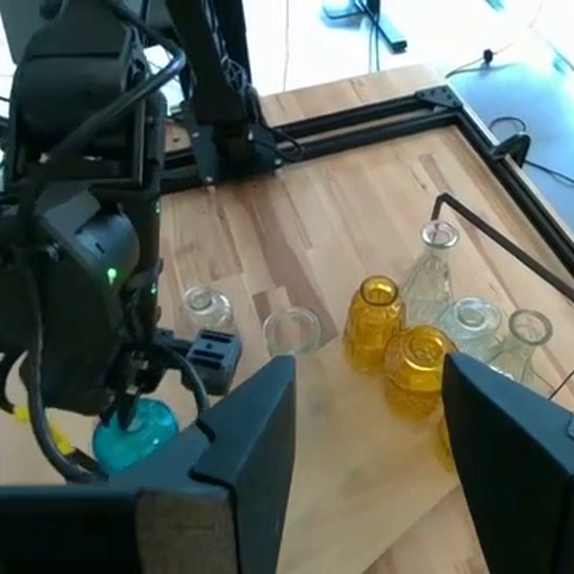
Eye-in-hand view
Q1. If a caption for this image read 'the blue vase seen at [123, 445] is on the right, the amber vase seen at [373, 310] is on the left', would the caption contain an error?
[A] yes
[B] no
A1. A

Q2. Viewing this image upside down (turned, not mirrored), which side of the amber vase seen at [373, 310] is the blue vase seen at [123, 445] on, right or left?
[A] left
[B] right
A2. B

